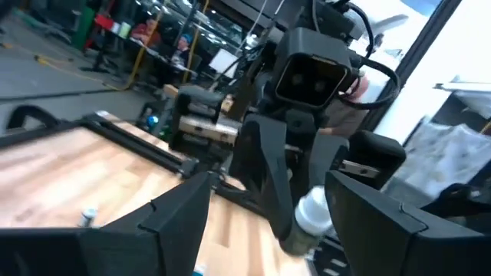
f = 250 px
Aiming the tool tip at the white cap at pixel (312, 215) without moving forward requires 21 mm to the right and 20 mm down.
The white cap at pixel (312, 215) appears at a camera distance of 120 mm.
